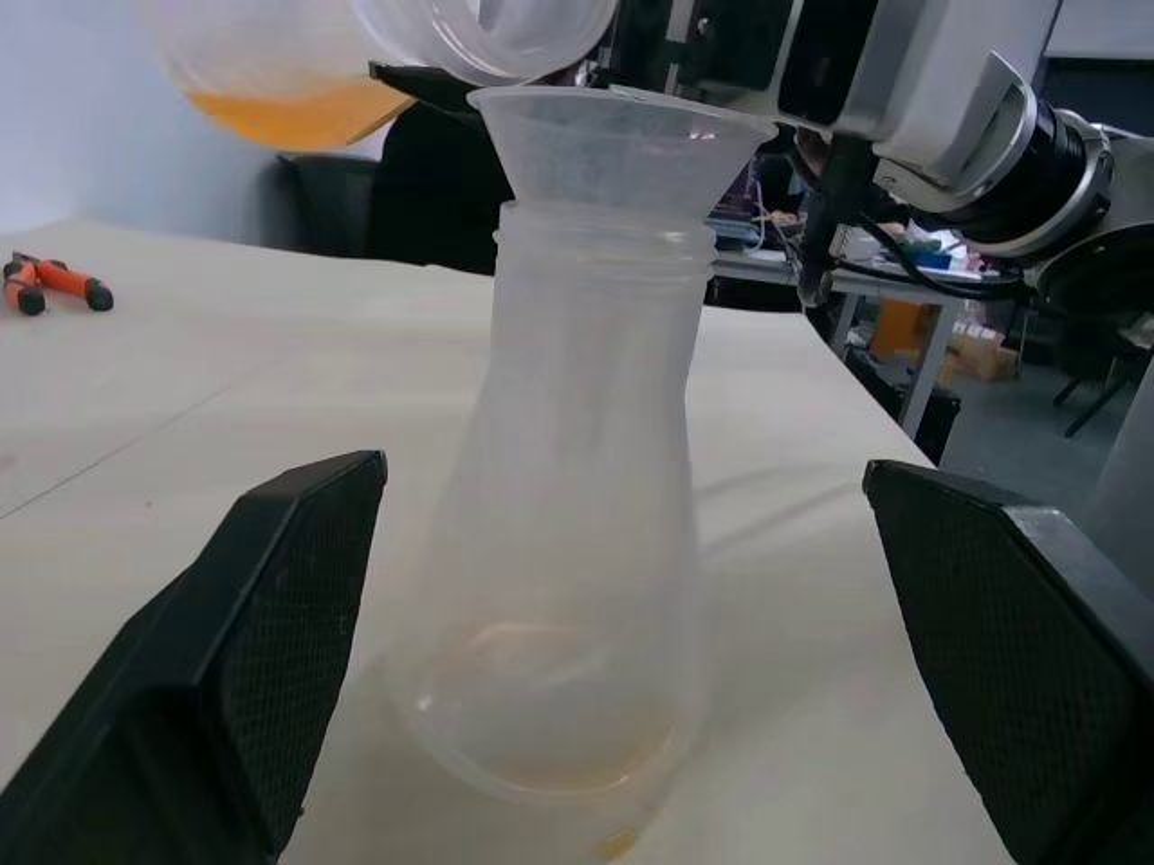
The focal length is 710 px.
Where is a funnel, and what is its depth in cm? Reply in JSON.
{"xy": [651, 154], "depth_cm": 12.1}
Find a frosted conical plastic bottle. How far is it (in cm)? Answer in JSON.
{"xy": [615, 199], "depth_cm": 12.5}
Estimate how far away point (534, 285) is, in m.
0.131
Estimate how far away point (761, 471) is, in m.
0.368
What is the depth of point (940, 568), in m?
0.082
